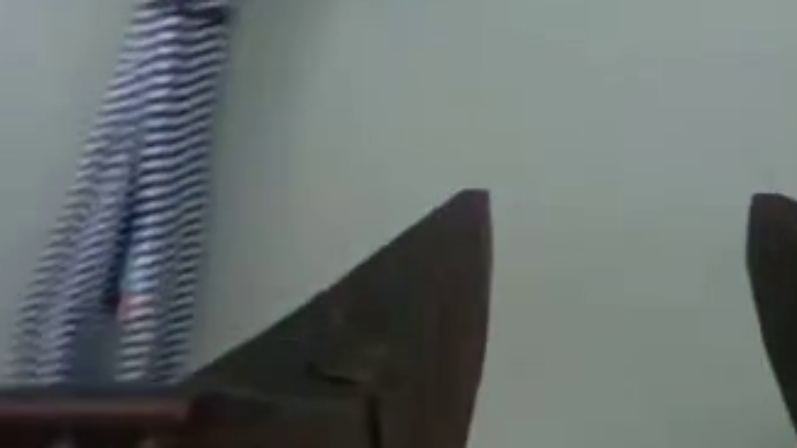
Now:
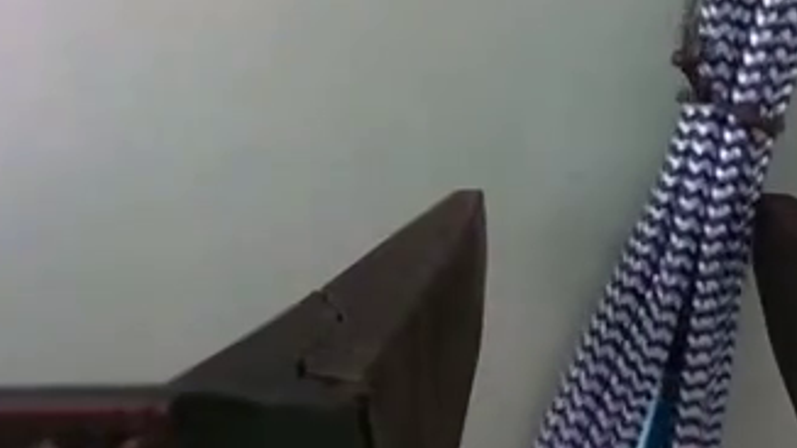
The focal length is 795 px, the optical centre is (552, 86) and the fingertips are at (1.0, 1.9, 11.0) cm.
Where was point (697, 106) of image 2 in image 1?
[146, 1]
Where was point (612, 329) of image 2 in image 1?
[95, 198]
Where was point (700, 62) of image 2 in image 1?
out of view
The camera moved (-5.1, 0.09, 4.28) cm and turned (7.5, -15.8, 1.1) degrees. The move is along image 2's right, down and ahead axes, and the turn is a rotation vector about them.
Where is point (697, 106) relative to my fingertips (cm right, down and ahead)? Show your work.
In image 1: (146, 1)
Lens distortion: small
With the camera's turn undone = (146, 1) rotated by (-7.5, 15.8, -1.1) degrees = (395, 114)
Disparity in x = 395 - 697 = -302 px
Pixels from centre = 395 - 552 = -157 px
Depth = (focal length · move right - pixels from centre · move ahead) / disparity = (795 · (-5.1) - (-157) · 4.28) / (-302) = (-4054.5 - (-671.96)) / (-302) = -3382.54 / (-302) = 11.2 cm
Right of the camera = (x - centre x) · depth / focal length = (697 - 552) · 11.2 / 795 = 2.0 cm
Down from the camera = (y - centre y) · depth / focal length = (106 - 86) · 11.2 / 795 = 0.3 cm
Offset = (right, down, depth) - fingertips = (2.0, 0.3, 11.2) - (1.0, 1.9, 11.0) = (1.0, -1.6, 0.2) cm
Would the fingertips close on that exact spot? maybe
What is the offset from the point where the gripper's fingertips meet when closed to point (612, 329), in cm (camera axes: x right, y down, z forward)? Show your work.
In image 1: (95, 198)
Lens distortion: small
With the camera's turn undone = (95, 198) rotated by (-7.5, 15.8, -1.1) degrees = (348, 295)
Disparity in x = 348 - 612 = -264 px
Pixels from centre = 348 - 552 = -204 px
Depth = (focal length · move right - pixels from centre · move ahead) / disparity = (795 · (-5.1) - (-204) · 4.28) / (-264) = (-4054.5 - (-873.12)) / (-264) = -3181.38 / (-264) = 12.1 cm
Right of the camera = (x - centre x) · depth / focal length = (612 - 552) · 12.1 / 795 = 0.9 cm
Down from the camera = (y - centre y) · depth / focal length = (329 - 86) · 12.1 / 795 = 3.7 cm
Offset = (right, down, depth) - fingertips = (0.9, 3.7, 12.1) - (1.0, 1.9, 11.0) = (-0.1, 1.8, 1.1) cm
Would the fingertips close on that exact spot? no
